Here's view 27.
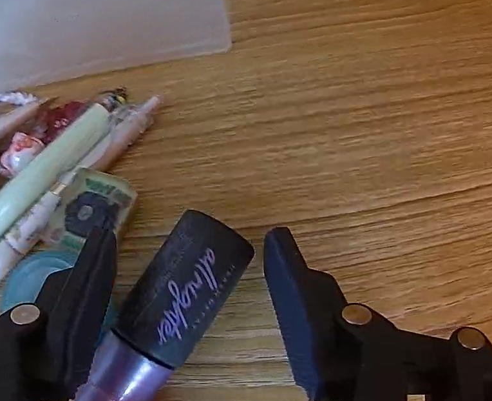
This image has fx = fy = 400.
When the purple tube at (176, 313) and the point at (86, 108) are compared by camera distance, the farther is the point at (86, 108).
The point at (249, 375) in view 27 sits 117 millimetres from the camera.
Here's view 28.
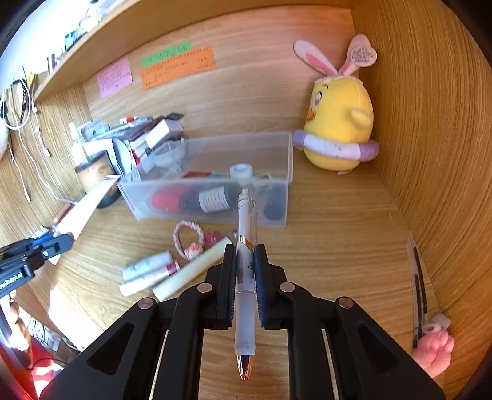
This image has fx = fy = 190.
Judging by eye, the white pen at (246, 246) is 122 millimetres from the camera.
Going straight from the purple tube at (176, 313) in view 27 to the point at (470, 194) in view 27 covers 111 millimetres.
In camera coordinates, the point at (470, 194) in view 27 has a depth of 133 millimetres.
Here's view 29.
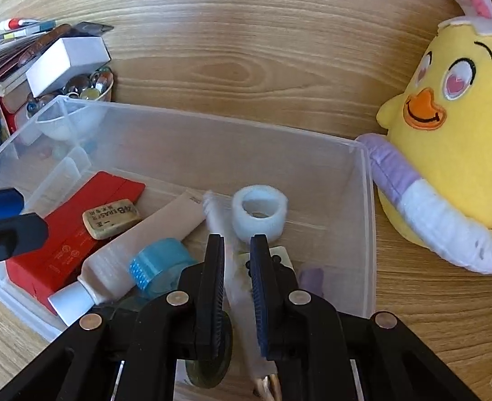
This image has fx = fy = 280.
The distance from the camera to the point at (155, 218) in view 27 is 151 millimetres.
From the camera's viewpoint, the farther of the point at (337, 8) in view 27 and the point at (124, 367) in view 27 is the point at (337, 8) in view 27.
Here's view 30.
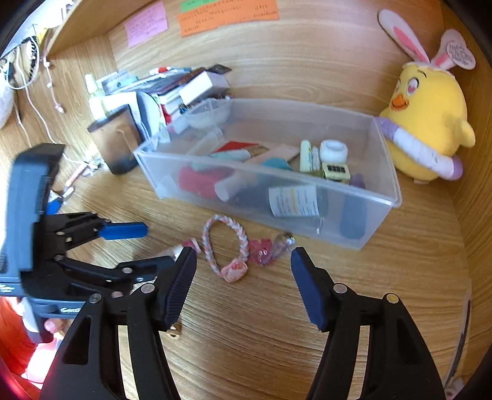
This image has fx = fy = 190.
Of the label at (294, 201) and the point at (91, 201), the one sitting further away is the point at (91, 201).
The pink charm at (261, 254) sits 168 millimetres from the camera.
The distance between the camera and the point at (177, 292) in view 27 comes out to 101 millimetres.
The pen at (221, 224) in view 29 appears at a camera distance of 193 millimetres.
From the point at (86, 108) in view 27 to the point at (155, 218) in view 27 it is 75 millimetres.
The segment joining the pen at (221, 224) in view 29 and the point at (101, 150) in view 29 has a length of 139 millimetres.
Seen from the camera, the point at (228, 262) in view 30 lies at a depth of 169 millimetres.
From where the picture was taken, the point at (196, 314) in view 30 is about 138 millimetres away.
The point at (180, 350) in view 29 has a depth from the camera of 69 millimetres.
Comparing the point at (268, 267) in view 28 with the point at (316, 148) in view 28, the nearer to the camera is the point at (268, 267) in view 28.
